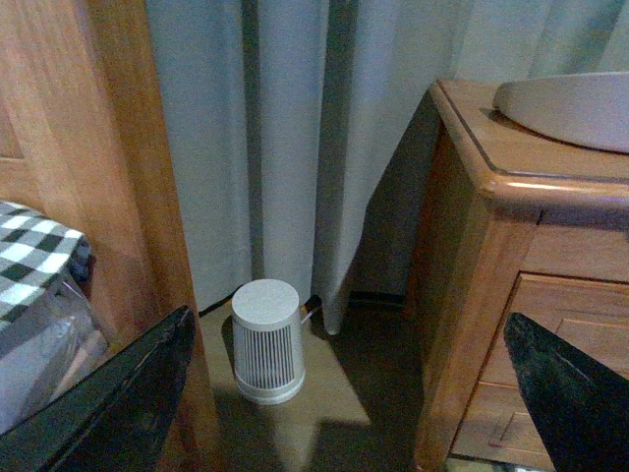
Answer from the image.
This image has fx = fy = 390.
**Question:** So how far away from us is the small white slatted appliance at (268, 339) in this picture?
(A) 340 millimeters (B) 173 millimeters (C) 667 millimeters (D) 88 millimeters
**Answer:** (C) 667 millimeters

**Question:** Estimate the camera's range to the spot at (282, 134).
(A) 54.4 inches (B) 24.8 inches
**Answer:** (B) 24.8 inches

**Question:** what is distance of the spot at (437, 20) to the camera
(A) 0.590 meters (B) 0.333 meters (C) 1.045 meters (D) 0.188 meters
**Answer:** (A) 0.590 meters

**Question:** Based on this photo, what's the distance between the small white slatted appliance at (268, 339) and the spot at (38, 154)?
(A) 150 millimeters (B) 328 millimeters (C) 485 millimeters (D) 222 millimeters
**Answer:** (C) 485 millimeters

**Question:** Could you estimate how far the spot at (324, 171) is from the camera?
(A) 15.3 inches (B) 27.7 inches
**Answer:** (B) 27.7 inches

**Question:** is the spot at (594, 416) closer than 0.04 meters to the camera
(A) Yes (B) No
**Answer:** (B) No

